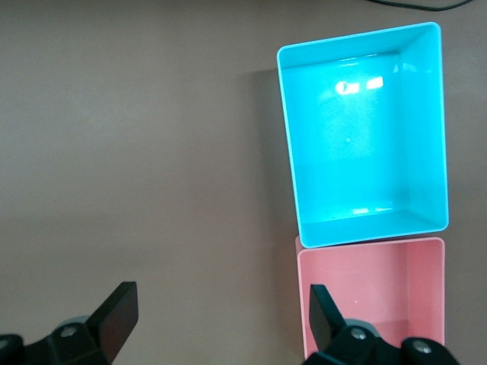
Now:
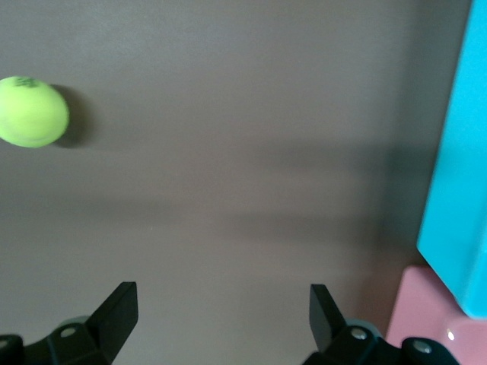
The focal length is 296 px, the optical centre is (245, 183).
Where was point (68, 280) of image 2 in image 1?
[89, 277]
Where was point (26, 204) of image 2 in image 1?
[63, 230]
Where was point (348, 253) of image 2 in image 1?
[256, 233]
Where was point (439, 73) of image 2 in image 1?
[276, 120]
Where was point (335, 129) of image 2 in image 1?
[227, 160]
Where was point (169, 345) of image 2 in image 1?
[156, 316]
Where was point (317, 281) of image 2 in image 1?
[242, 256]
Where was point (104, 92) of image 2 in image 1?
[101, 160]
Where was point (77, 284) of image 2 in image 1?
[95, 278]
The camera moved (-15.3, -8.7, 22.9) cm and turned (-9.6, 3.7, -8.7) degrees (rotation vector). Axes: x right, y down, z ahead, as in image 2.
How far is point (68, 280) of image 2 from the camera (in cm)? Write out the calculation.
In image 1: (89, 277)
Lens distortion: small
Corrected for the turn = (89, 277) rotated by (9.6, -3.7, 8.7) degrees = (60, 201)
Parallax in y = 201 − 280 = -79 px
Pixels from centre = 201 − 183 = 18 px
Depth = (focal length × move down − pixels from centre × move ahead) / parallax = (296 × (-8.7) − 18 × 22.9) / (-79) = (-2575.2 − 412.2) / (-79) = -2987.4 / (-79) = 37.8 cm
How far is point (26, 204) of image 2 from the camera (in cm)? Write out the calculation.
In image 1: (63, 230)
Lens distortion: small
Corrected for the turn = (63, 230) rotated by (9.6, -3.7, 8.7) degrees = (35, 151)
Parallax in y = 151 − 204 = -53 px
Pixels from centre = 151 − 183 = -32 px
Depth = (focal length × move down − pixels from centre × move ahead) / parallax = (296 × (-8.7) − (-32) × 22.9) / (-53) = (-2575.2 − (-732.8)) / (-53) = -1842.4 / (-53) = 34.8 cm
